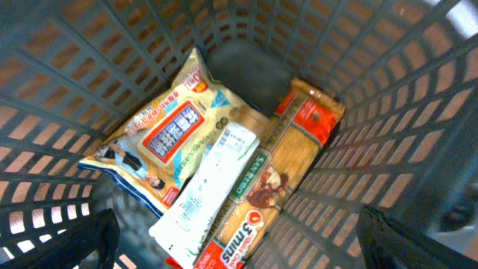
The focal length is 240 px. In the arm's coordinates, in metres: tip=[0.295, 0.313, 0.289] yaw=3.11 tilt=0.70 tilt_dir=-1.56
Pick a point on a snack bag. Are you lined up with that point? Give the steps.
Snack bag: pixel (148, 155)
Spot straight below the gripper: (244, 203)
Offset right in the image ≈ -0.122 m
Offset up in the image ≈ 0.056 m
Image right, in the arm's axes = (cos(yaw), sin(yaw)) = (cos(3.11), sin(3.11)) = (-1.000, 0.032)
Image up, in the arm's axes = (-sin(yaw), cos(yaw)) = (-0.032, -1.000)
Move = offset right * image right + offset up * image up = -0.122 * (-1.000, 0.032) + 0.056 * (-0.032, -1.000) = (0.120, -0.060) m
New position = tip + move = (0.295, 0.313) + (0.120, -0.060) = (0.415, 0.253) m
Length of the move = sqrt(0.120^2 + (-0.060)^2) = 0.134 m
Lined up (within 0.02 m)? 0.134 >= 0.02, so no
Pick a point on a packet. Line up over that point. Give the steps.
Packet: pixel (304, 119)
Spot straight below the gripper: (244, 203)
Offset right in the image ≈ 0.082 m
Offset up in the image ≈ 0.112 m
Image right, in the arm's axes = (cos(yaw), sin(yaw)) = (cos(3.11), sin(3.11)) = (-1.000, 0.032)
Image up, in the arm's axes = (-sin(yaw), cos(yaw)) = (-0.032, -1.000)
Move = offset right * image right + offset up * image up = 0.082 * (-1.000, 0.032) + 0.112 * (-0.032, -1.000) = (-0.086, -0.109) m
New position = tip + move = (0.295, 0.313) + (-0.086, -0.109) = (0.209, 0.204) m
Length of the move = sqrt((-0.086)^2 + (-0.109)^2) = 0.139 m
Lined up to begin with (within 0.02 m)? 0.139 >= 0.02, so no
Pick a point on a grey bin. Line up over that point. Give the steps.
Grey bin: pixel (95, 53)
Spot straight below the gripper: (244, 203)
Offset right in the image ≈ -0.134 m
Offset up in the image ≈ 0.132 m
Image right, in the arm's axes = (cos(yaw), sin(yaw)) = (cos(3.11), sin(3.11)) = (-1.000, 0.032)
Image up, in the arm's axes = (-sin(yaw), cos(yaw)) = (-0.032, -1.000)
Move = offset right * image right + offset up * image up = -0.134 * (-1.000, 0.032) + 0.132 * (-0.032, -1.000) = (0.130, -0.136) m
New position = tip + move = (0.295, 0.313) + (0.130, -0.136) = (0.425, 0.177) m
Length of the move = sqrt(0.130^2 + (-0.136)^2) = 0.188 m
Lined up to begin with (within 0.02 m)? 0.188 >= 0.02, so no
